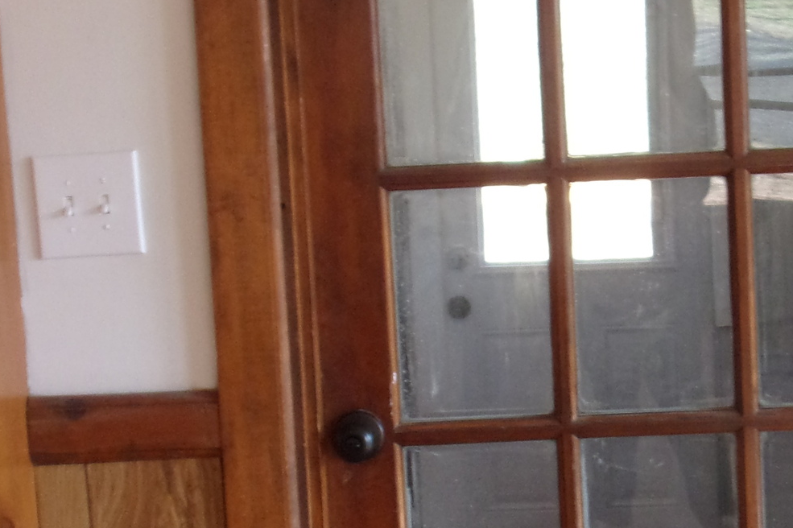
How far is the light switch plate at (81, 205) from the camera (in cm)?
226.8
